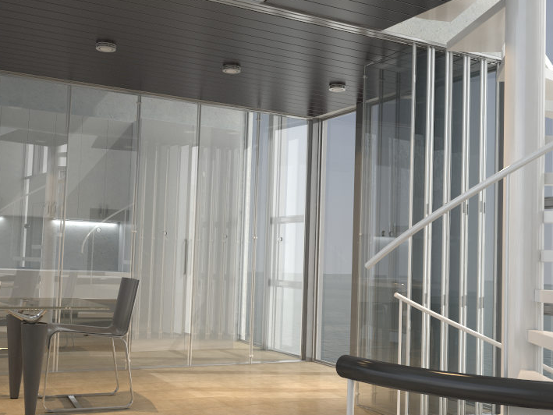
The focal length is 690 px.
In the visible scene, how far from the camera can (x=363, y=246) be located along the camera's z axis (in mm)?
5419

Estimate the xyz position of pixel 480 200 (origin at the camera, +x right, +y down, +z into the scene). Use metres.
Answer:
(1.53, -0.05, 5.23)

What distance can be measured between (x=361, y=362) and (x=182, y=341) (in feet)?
13.9

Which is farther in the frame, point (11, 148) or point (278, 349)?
point (278, 349)

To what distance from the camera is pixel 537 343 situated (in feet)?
10.9

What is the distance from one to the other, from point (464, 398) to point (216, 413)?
2667mm

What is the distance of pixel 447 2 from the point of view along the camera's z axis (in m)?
4.37

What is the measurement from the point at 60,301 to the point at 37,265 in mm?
1333

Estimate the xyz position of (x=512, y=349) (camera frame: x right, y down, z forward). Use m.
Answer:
(1.18, 0.72, 3.52)

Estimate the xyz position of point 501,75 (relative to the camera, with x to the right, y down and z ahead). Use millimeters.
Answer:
(1451, -852, 4525)

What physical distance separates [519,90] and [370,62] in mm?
2096

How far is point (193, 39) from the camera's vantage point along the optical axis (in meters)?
5.07

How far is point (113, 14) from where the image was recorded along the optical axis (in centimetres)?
459

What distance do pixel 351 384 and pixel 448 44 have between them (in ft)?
8.68

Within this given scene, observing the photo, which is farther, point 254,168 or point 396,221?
point 254,168

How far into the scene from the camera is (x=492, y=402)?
8.38ft

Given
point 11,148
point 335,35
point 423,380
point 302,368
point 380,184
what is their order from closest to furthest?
point 423,380 → point 335,35 → point 380,184 → point 11,148 → point 302,368

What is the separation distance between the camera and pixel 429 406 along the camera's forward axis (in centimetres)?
503

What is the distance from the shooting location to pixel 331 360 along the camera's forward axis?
7343mm

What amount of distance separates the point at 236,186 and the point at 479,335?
3.38 meters

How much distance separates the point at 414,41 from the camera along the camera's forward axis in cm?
498

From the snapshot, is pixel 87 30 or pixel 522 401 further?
pixel 87 30

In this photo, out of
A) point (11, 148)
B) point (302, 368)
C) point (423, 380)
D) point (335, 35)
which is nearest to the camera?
point (423, 380)
